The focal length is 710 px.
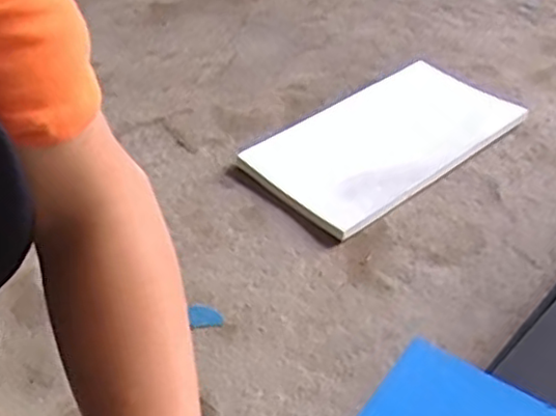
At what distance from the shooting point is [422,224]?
2.239ft

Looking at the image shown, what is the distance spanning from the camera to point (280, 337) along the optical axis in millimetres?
576

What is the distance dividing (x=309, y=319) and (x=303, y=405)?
8.5cm

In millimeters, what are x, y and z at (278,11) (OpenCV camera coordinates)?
(1, -262, 1003)

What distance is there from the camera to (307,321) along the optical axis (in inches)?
23.25

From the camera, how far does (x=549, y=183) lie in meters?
0.72

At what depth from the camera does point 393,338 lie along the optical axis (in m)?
0.57

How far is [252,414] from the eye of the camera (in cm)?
52.0

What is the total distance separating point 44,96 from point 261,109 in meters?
0.57

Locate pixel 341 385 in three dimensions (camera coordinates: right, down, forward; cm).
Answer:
(5.0, 13.8, 54.1)

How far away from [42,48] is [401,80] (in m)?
0.64

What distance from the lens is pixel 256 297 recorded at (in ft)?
2.00

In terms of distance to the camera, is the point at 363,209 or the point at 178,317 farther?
the point at 363,209

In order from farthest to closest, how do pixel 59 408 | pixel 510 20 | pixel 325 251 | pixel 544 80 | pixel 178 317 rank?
pixel 510 20 > pixel 544 80 > pixel 325 251 > pixel 59 408 > pixel 178 317

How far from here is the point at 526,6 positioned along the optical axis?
39.78 inches

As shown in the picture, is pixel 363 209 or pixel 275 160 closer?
pixel 363 209

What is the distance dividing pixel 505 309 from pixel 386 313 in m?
0.10

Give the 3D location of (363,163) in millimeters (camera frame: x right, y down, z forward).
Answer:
(87, -44, 732)

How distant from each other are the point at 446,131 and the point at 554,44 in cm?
28.8

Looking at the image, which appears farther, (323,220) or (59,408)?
(323,220)

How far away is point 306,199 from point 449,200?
143mm

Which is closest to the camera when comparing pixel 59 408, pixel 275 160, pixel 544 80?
pixel 59 408

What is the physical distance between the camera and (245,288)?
0.62 meters
